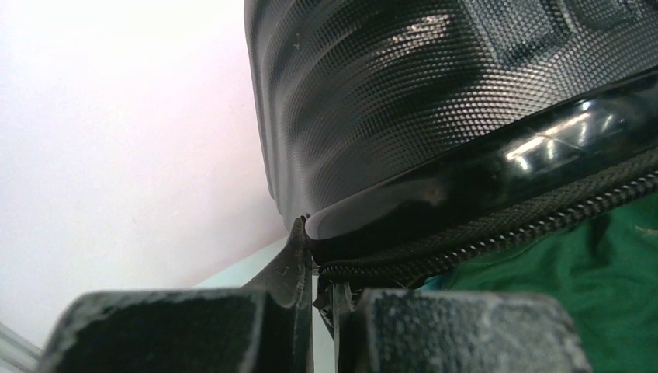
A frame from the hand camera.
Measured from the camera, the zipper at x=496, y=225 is 9.3 cm away.
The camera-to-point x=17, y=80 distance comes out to 41.5 cm.
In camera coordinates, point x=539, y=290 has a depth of 30.5 cm.
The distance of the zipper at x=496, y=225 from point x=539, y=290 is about 27.1 cm.
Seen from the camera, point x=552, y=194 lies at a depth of 9.2 cm.
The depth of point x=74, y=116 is 45.3 cm.
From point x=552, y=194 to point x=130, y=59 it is 51.9 cm.
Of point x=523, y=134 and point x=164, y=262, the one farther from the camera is point x=164, y=262.
